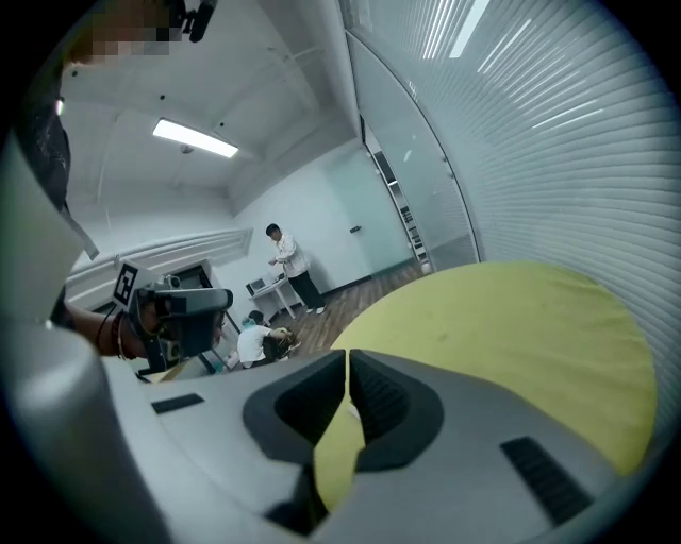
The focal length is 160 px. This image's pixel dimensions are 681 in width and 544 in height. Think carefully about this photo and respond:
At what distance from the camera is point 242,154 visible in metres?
2.26

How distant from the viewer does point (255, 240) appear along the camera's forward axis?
10.425 ft

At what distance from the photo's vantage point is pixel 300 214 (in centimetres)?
284.3

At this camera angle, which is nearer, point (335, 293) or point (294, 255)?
point (294, 255)

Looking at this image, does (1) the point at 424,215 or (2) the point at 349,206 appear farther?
(2) the point at 349,206

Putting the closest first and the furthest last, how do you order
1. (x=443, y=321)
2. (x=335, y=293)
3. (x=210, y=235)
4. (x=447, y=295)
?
(x=443, y=321) < (x=447, y=295) < (x=210, y=235) < (x=335, y=293)

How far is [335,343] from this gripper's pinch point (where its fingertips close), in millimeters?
456

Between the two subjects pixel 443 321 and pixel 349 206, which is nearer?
pixel 443 321

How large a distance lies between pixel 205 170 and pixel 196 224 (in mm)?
1029

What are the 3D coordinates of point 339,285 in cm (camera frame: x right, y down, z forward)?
(-6.3, 31.7, 314.1)

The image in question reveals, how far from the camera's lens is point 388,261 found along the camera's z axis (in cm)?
283.1

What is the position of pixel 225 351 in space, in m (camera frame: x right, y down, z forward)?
(-2.002, 1.393, 2.184)

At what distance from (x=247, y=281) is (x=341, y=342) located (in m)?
3.27

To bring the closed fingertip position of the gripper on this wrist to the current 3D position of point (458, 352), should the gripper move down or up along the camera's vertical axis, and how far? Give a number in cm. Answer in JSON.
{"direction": "down", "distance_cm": 12.0}

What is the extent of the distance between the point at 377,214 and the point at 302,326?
2.23 meters

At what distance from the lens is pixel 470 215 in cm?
66.8

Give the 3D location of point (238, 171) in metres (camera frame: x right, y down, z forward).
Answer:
(-2.246, -2.110, 2.783)

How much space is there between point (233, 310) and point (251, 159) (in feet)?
9.74

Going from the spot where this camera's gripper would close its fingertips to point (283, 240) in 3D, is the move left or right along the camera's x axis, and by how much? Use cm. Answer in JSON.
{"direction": "left", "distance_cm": 92.1}

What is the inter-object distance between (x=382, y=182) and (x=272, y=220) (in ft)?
7.14

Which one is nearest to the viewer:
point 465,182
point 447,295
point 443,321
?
point 443,321

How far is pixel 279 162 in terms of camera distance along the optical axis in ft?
8.63

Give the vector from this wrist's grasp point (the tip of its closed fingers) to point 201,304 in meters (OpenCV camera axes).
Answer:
(-0.170, -0.009, 0.054)

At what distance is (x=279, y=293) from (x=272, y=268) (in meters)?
0.78

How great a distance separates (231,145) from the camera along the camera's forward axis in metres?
1.54

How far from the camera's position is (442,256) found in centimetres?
134.3

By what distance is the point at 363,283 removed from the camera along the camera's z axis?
3032 millimetres
